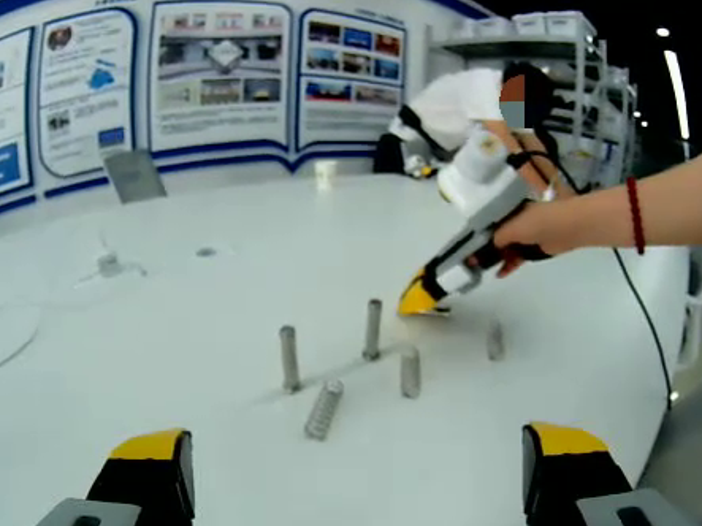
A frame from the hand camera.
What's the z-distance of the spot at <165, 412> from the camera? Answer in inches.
8.6 in
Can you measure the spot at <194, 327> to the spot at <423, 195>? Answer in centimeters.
83.7 cm
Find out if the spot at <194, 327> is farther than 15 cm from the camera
Yes
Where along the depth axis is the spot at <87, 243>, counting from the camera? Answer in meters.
0.562 m
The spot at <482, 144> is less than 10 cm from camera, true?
No
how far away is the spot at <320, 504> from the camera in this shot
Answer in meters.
0.164 m
